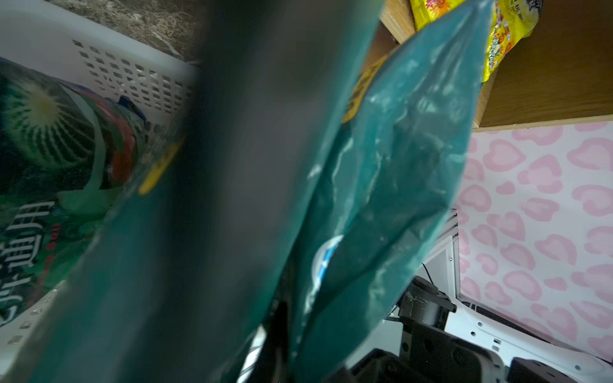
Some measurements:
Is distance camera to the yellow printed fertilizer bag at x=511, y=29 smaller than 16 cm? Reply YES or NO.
NO
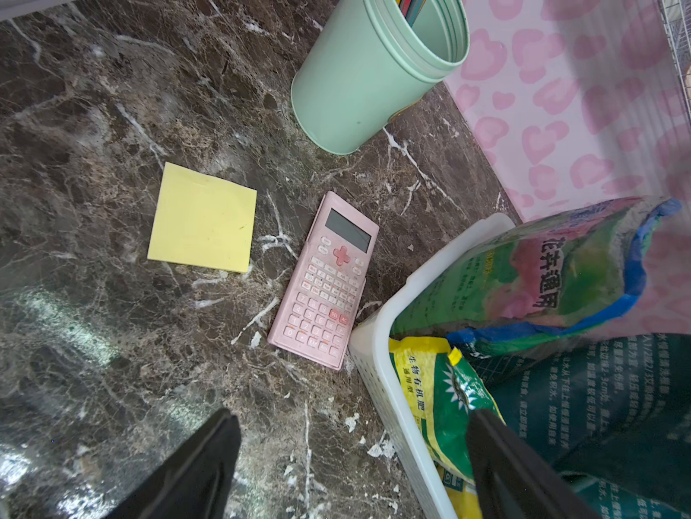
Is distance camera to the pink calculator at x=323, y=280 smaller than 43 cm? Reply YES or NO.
YES
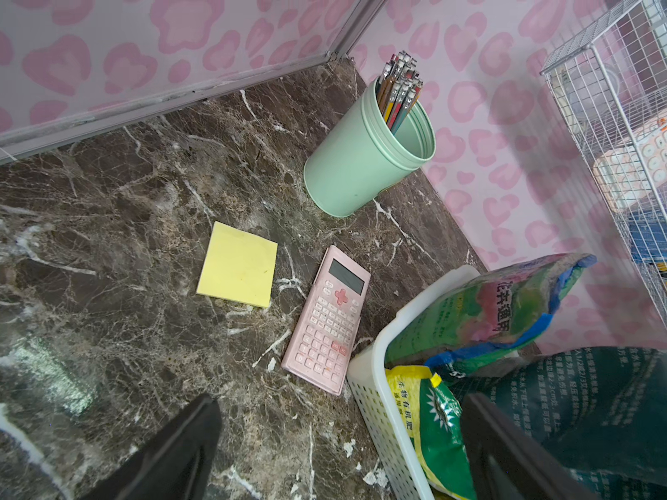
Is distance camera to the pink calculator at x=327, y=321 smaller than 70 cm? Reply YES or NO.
YES
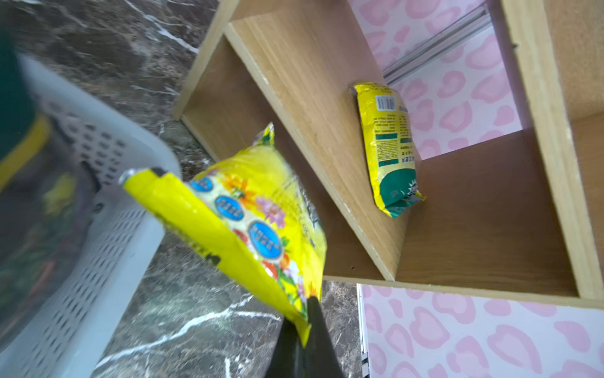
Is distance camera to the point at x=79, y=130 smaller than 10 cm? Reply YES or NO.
NO
